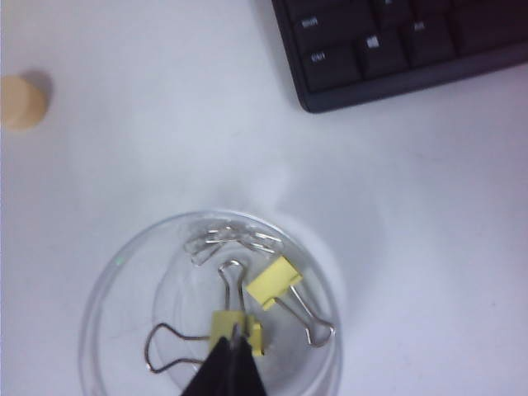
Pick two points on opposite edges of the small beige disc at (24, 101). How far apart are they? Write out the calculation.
Physical size ≈ 3.2 cm
Endpoints: (24, 77), (24, 129)
Size in pixels = 129 - 77 = 52 px
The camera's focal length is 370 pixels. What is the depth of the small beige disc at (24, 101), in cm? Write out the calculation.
Depth = focal length · physical size / size in pixels = 370 · 3.2 / 52 = 22.8 cm
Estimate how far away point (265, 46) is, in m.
0.22
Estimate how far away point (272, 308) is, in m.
0.20
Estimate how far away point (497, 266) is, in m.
0.19
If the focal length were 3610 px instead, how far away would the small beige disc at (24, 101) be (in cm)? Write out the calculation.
Depth = focal length · physical size / size in pixels = 3610 · 3.2 / 52 = 222.2 cm
